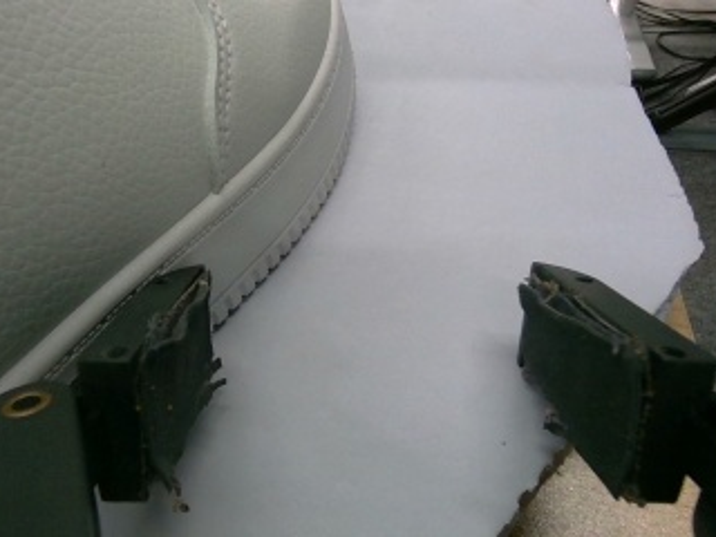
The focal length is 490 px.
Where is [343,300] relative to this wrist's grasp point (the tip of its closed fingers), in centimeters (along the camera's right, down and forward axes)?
(-0.4, 0.2, 0.8)

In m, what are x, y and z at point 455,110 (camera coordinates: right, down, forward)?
(0.033, -0.055, 0.171)

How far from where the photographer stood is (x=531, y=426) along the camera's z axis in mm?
99

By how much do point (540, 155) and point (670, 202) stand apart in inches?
1.45

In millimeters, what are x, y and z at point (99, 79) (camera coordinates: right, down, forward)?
(-43, -32, 78)

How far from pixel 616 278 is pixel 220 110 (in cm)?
10.0

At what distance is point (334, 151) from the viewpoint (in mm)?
146

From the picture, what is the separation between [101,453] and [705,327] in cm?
99.7

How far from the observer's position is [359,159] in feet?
0.51

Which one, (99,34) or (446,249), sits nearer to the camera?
(99,34)

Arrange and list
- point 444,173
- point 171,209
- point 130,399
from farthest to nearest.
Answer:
point 444,173
point 171,209
point 130,399

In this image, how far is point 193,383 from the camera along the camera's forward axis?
7.8 centimetres

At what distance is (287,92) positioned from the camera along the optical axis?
0.12 metres

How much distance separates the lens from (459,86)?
18.1cm

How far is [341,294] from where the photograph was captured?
0.12 m

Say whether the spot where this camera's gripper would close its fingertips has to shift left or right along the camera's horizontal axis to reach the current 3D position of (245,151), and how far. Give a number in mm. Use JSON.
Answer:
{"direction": "left", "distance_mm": 26}

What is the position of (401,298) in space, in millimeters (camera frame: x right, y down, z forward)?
(10, 7, 121)

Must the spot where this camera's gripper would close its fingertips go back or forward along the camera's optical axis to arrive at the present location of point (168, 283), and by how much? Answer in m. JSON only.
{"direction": "back", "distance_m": 0.032}

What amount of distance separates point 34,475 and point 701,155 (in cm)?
135.8

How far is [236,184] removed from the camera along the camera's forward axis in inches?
4.19

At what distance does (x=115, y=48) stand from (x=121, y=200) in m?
0.03

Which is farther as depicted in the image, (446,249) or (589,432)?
(446,249)

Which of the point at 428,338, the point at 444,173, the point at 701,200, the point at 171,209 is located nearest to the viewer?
the point at 171,209

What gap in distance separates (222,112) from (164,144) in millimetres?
17

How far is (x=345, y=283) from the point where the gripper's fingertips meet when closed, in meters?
0.01

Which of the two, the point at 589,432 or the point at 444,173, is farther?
the point at 444,173

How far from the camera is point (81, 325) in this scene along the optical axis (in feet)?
0.23
